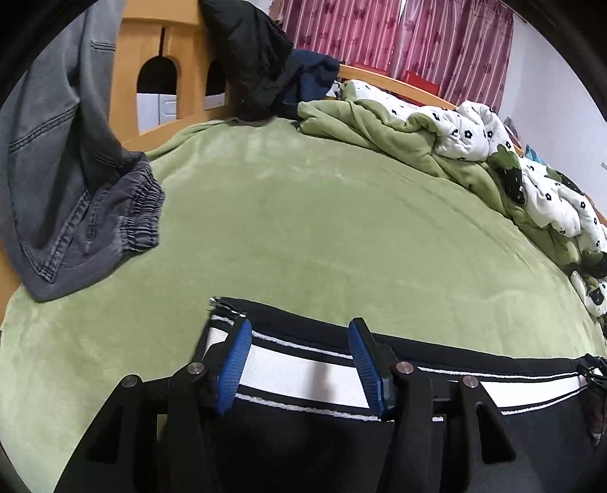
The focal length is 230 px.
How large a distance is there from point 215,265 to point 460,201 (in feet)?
1.879

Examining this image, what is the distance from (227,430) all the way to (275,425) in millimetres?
30

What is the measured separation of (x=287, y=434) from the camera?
117 mm

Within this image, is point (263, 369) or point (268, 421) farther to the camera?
point (263, 369)

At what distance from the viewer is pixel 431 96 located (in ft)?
2.054

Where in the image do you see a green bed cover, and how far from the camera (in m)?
(303, 227), 0.277 m

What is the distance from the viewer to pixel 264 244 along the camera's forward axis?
0.247 m

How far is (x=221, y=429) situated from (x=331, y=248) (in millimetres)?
206

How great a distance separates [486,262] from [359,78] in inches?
31.11

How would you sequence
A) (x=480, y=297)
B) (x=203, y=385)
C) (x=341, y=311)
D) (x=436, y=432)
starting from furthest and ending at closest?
(x=480, y=297) > (x=341, y=311) > (x=436, y=432) > (x=203, y=385)

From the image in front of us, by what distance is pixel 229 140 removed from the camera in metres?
0.462

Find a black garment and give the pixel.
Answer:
(250, 57)

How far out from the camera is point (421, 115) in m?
0.481

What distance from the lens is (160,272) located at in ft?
0.642

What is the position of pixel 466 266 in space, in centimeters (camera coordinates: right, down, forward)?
(24.9, 0.3, 28.7)

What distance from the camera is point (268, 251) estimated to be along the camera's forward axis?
0.787 feet

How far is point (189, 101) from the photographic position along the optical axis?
426 mm

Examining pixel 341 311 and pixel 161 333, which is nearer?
pixel 161 333

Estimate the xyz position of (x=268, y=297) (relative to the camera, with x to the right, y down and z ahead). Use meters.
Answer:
(-0.027, 0.029, 0.199)
